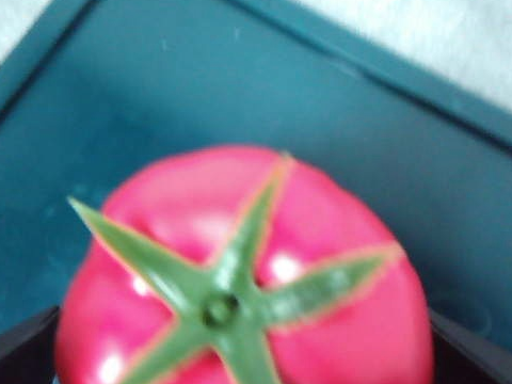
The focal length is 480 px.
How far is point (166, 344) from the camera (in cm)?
8.0
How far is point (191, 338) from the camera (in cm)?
7.9
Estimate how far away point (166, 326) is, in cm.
8.2
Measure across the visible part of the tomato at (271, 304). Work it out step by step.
Actual span ≈ 6.9 cm
Edges: (64, 304), (425, 304)
Span in the image = 425 - 64 = 361 px
